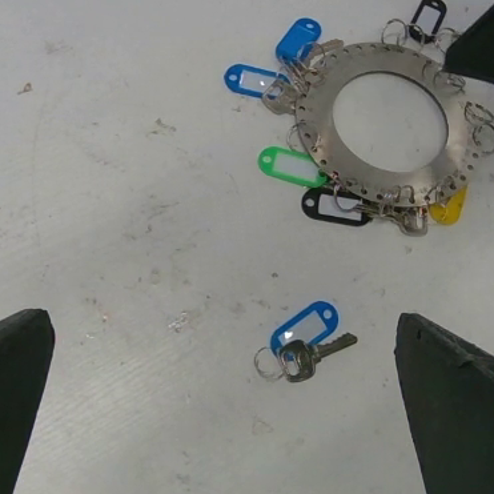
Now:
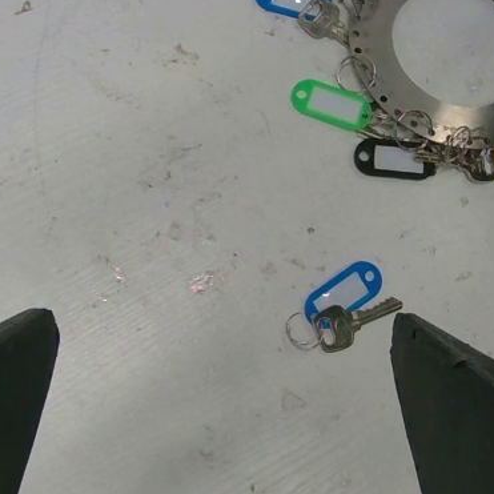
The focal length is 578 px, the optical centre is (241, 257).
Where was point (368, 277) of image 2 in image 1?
[326, 315]
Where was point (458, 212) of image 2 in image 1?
[403, 258]
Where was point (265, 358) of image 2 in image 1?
[236, 388]
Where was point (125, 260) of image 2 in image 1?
[111, 302]
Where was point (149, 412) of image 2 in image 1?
[131, 438]
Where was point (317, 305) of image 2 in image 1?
[281, 340]
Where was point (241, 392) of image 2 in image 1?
[215, 419]
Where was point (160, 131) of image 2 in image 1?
[142, 191]
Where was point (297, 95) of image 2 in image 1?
[263, 159]
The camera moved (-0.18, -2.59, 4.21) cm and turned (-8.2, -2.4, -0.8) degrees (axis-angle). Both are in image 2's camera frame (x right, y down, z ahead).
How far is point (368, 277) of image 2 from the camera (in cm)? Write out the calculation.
Same point in image 1: (326, 315)
Lens distortion: small
With the camera's turn undone = (326, 315) rotated by (8.2, 2.4, 0.8) degrees = (350, 234)
Disparity in y = 234 − 277 = -43 px
Pixels from centre = 234 − 257 = -23 px
Depth = (focal length × move down − pixels from centre × move ahead) / disparity = (578 × (-2.59) − (-23) × 4.21) / (-43) = (-1497.02 − (-96.83)) / (-43) = -1400.19 / (-43) = 32.6 cm
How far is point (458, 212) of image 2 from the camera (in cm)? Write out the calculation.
Same point in image 1: (403, 258)
Lens distortion: small
With the camera's turn undone = (403, 258) rotated by (8.2, 2.4, 0.8) degrees = (432, 177)
Disparity in y = 177 − 212 = -35 px
Pixels from centre = 177 − 257 = -80 px
Depth = (focal length × move down − pixels from centre × move ahead) / disparity = (578 × (-2.59) − (-80) × 4.21) / (-35) = (-1497.02 − (-336.8)) / (-35) = -1160.22 / (-35) = 33.1 cm
